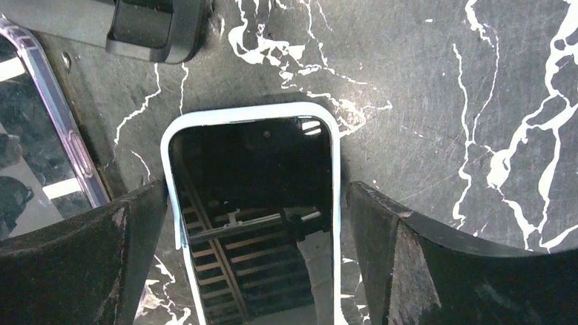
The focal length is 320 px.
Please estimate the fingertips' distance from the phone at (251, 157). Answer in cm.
Looks like 1.6 centimetres.
